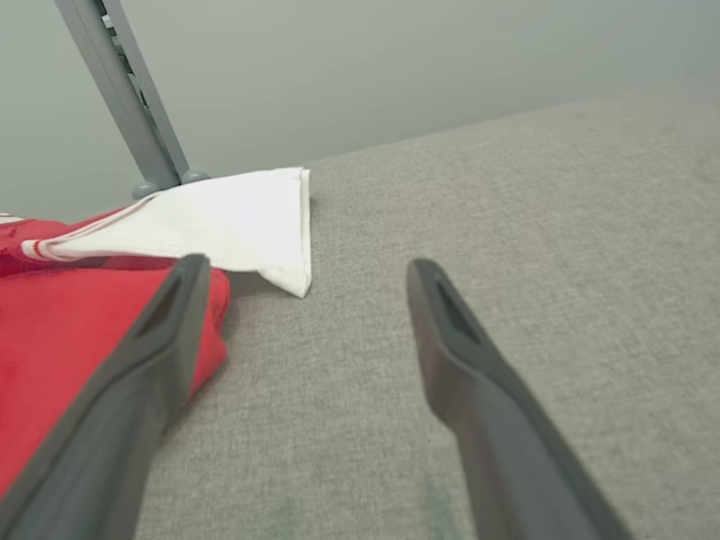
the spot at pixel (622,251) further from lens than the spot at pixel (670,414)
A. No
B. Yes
B. Yes
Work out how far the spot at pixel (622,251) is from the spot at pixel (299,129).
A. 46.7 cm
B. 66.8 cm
A. 46.7 cm
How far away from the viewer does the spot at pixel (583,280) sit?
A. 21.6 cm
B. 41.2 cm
A. 21.6 cm
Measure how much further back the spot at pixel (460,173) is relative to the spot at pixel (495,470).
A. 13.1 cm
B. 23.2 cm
B. 23.2 cm
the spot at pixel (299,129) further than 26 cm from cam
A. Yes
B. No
A. Yes
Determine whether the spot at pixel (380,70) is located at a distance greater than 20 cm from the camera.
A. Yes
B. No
A. Yes
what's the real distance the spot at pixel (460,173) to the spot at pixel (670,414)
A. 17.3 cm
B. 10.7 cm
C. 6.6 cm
A. 17.3 cm
